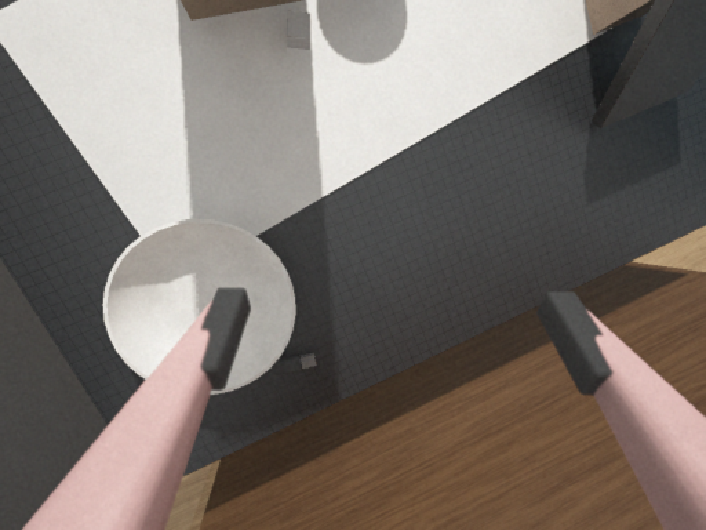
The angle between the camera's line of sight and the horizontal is 77°.
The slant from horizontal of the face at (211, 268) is 0°.
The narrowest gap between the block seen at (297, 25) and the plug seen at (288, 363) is 29.8 cm.
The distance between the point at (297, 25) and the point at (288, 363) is 31.4 cm.
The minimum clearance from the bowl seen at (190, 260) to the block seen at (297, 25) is 17.0 cm.
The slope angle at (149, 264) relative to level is 43°.
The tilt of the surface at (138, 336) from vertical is 42°.
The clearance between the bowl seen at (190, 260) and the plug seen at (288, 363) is 2.4 cm.
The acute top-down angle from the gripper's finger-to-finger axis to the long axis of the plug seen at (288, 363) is 11°.
